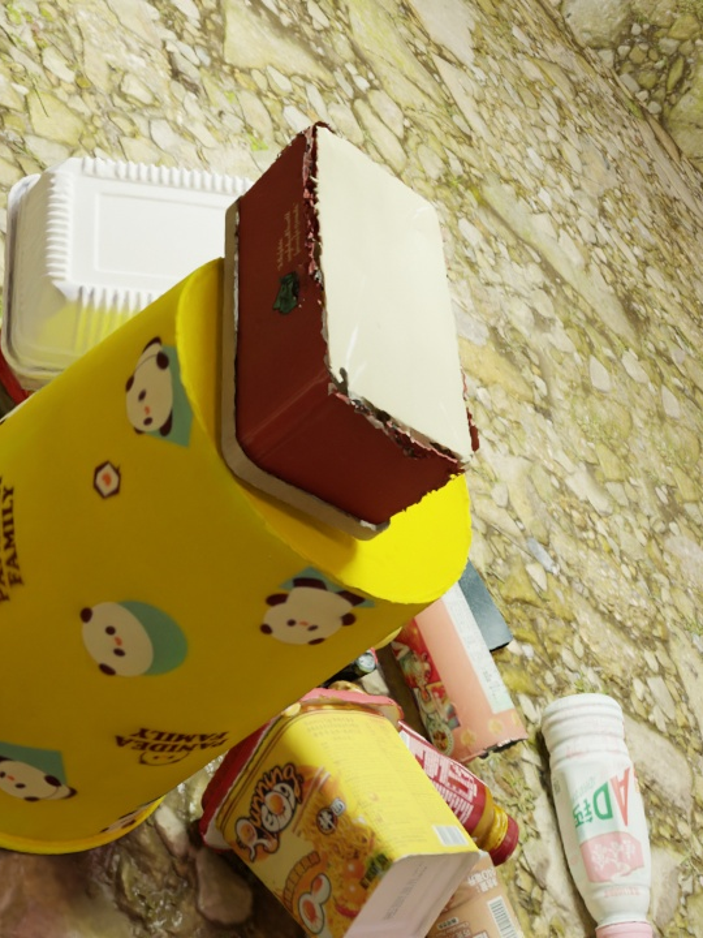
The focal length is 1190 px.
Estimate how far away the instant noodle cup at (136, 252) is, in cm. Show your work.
Endpoints: (6, 359), (250, 181)
Real size ≈ 17.4 cm
Apparent size = √((250 − 6)² + (359 − 181)²) = 302 px
Depth = focal length × real size / apparent size = 1190 × 17.4 / 302 = 68.6 cm
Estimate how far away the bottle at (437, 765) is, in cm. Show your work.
Endpoints: (341, 682), (512, 854)
Real size ≈ 16.5 cm
Apparent size = √((512 − 341)² + (854 − 682)²) = 243 px
Depth = focal length × real size / apparent size = 1190 × 16.5 / 243 = 80.8 cm
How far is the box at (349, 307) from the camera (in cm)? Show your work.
Endpoints: (346, 140), (341, 529)
Real size ≈ 16.4 cm
Apparent size = √((346 − 341)² + (529 − 140)²) = 389 px
Depth = focal length × real size / apparent size = 1190 × 16.4 / 389 = 50.2 cm
